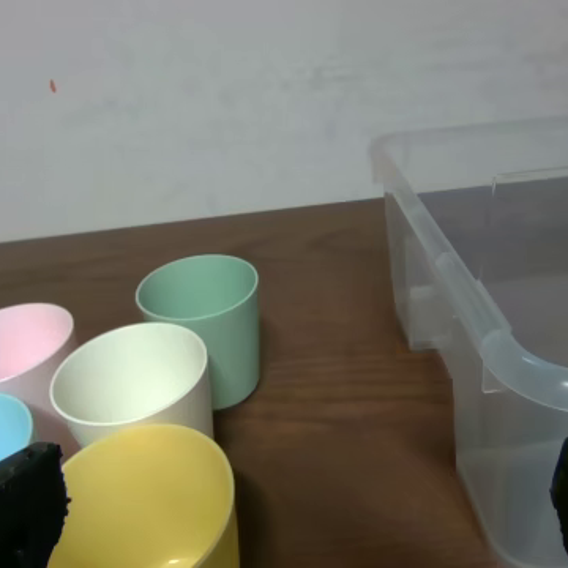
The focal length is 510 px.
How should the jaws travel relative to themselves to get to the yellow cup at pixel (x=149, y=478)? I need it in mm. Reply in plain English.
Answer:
Head 66 millimeters to the left, 105 millimeters down and 95 millimeters forward.
